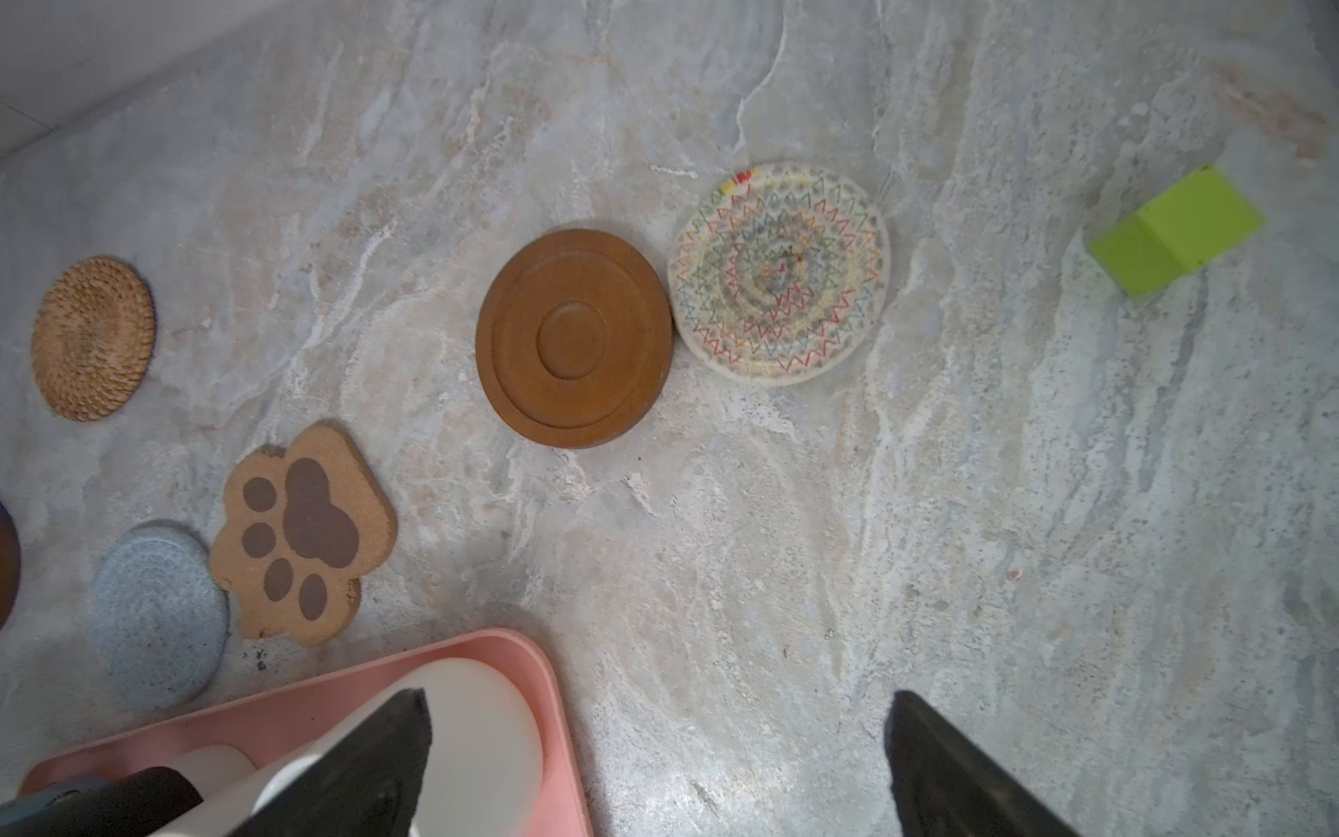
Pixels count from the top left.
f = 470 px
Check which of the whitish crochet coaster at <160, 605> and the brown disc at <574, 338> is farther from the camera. The whitish crochet coaster is more distant.
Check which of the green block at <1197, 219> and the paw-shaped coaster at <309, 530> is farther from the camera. The paw-shaped coaster is more distant.
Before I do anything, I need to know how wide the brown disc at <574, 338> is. Approximately 10.8 centimeters.
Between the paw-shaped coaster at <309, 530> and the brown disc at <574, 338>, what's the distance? Roughly 19.0 centimeters.
